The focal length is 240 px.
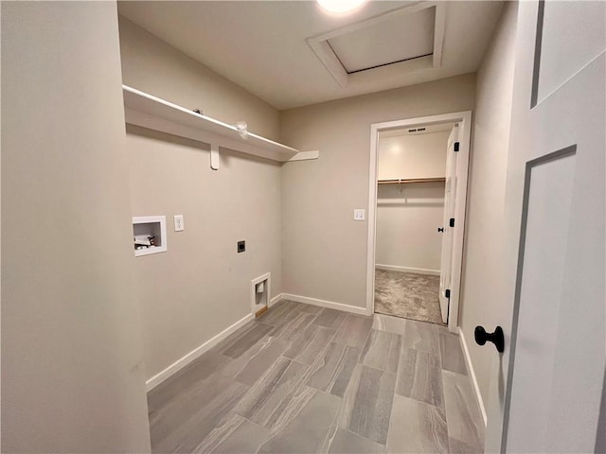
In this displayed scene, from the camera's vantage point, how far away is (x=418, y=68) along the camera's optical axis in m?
2.02

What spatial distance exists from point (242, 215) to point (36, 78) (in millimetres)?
1850

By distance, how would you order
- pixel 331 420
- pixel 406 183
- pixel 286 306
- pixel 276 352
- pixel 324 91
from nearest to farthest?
pixel 331 420 → pixel 276 352 → pixel 324 91 → pixel 286 306 → pixel 406 183

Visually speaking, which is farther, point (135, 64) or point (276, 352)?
point (276, 352)

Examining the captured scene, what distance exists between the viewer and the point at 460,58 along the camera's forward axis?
6.07 ft

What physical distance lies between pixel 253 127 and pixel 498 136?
2.08 metres

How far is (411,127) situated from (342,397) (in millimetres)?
2422

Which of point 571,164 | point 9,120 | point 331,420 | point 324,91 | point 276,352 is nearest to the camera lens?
point 571,164

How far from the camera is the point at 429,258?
4.19m

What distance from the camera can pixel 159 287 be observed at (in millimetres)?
1680

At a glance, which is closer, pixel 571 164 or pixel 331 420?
pixel 571 164

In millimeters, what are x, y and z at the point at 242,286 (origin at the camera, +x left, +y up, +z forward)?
(629, -619, 2482)

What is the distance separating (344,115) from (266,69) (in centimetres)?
98

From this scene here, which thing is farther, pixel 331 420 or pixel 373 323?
pixel 373 323

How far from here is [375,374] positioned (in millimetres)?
1783

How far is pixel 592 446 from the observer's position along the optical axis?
30 cm

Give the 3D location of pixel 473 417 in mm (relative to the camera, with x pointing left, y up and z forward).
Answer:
(-1020, -1138, 1416)

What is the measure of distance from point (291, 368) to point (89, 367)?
4.63ft

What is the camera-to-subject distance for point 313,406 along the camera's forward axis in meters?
1.50

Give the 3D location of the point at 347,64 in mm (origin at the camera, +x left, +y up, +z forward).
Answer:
(-398, 1467, 2145)

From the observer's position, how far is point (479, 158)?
1829mm

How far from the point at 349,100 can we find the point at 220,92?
1343 millimetres

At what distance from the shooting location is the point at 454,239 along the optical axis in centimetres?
225
